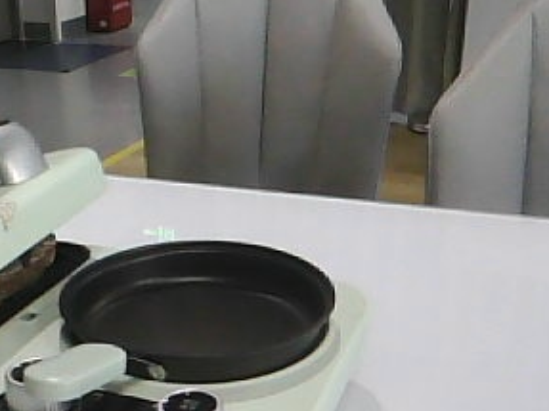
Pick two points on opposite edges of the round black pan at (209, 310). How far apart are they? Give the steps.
Physical size ≈ 15.6 cm
Opposite edges: (62, 311), (331, 311)
Size in pixels = 331 − 62 = 269 px
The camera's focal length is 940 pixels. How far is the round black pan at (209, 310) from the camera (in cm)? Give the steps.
Depth = focal length × physical size / size in pixels = 940 × 15.6 / 269 = 54.5 cm
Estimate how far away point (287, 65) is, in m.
1.808
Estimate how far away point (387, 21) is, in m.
1.690
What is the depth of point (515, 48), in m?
1.254
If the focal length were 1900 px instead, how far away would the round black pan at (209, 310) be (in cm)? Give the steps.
Depth = focal length × physical size / size in pixels = 1900 × 15.6 / 269 = 110.2 cm
